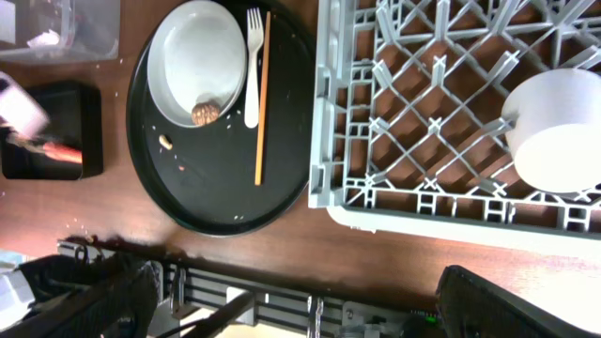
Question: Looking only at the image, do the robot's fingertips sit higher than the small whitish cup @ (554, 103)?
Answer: No.

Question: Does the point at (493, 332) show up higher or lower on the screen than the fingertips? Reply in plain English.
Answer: In the camera image, the point at (493, 332) appears lower than the fingertips.

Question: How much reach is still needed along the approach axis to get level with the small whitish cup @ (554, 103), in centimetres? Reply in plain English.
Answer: The forward offset of the small whitish cup @ (554, 103) from the gripper's fingertips along the tool axis is 15.4 cm.

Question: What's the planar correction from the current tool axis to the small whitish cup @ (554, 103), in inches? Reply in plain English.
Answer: In the gripper's own frame, pointing the fingers straight at the small whitish cup @ (554, 103) calls for a shift of 7.5 in right and 0.9 in up.

